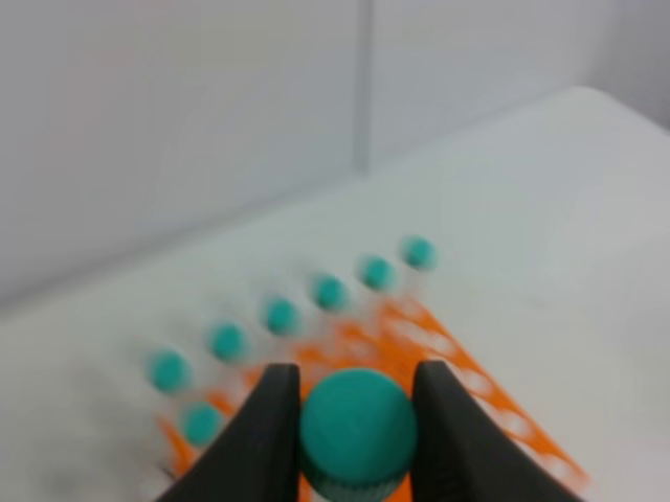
Prompt: how far away is pixel (x=499, y=55) from pixel (x=555, y=364)
Give it in cm. No need to be exact. Use a full sentence.
Response: The straight-line distance between pixel (x=555, y=364) and pixel (x=499, y=55) is 35 cm.

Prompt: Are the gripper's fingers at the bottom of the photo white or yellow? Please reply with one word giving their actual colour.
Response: Black.

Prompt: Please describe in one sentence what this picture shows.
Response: A dark two-fingered gripper is positioned around a teal cap above an orange rack, with a row of further teal caps behind it on a pale surface.

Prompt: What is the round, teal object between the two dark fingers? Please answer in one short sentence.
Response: It appears to be the cap of a tube.

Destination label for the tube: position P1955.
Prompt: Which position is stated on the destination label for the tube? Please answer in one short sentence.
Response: The label states position P1955.

Prompt: Estimate the distance that separates the orange test tube rack located at (x=497, y=402) and pixel (x=554, y=391). Give it in cm. No need to be exact. Use a full sentence.
Response: Measured point to point, the orange test tube rack located at (x=497, y=402) and pixel (x=554, y=391) are 5 cm apart.

Prompt: How far into the scene is the orange test tube rack located at (x=497, y=402), counting from the camera (cm)? No need to be exact. Use a full sentence.
Response: The orange test tube rack located at (x=497, y=402) has a depth from the camera of 48 cm.

